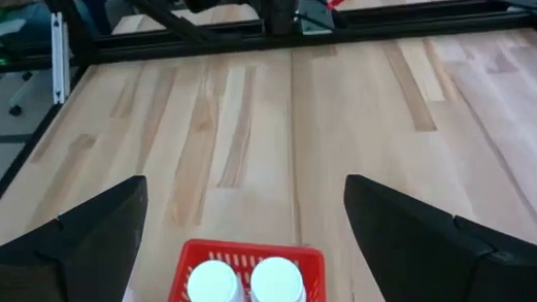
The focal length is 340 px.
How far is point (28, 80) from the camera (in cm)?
230.6
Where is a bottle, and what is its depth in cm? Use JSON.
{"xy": [216, 293], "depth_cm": 23.2}
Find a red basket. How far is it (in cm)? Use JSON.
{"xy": [239, 255], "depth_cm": 27.2}
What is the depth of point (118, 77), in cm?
58.9
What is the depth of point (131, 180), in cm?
9.9
